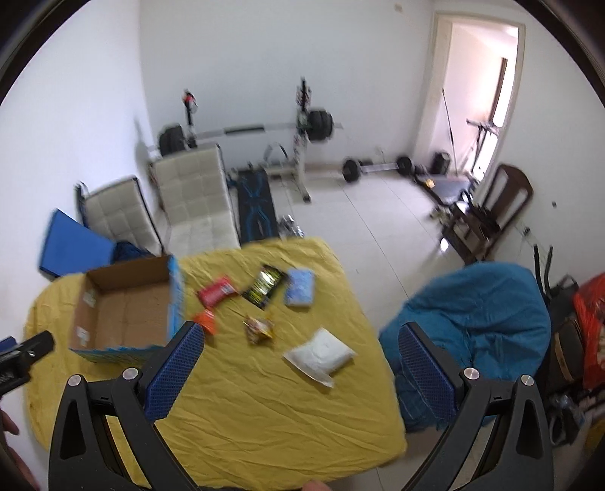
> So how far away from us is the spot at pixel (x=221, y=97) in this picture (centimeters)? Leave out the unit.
165.2
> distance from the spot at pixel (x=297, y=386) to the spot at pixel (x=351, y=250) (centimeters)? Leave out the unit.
137.4
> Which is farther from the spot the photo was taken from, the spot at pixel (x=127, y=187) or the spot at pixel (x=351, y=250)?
spot at pixel (x=351, y=250)
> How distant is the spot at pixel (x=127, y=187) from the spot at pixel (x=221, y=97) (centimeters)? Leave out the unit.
134.2
